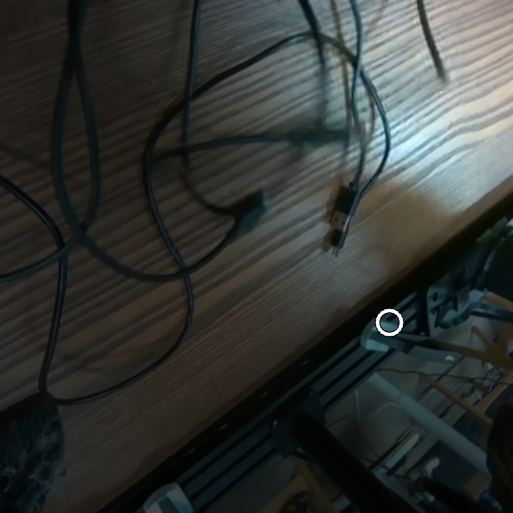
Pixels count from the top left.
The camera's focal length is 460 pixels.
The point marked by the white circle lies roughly 31.1 cm from the fingertips.
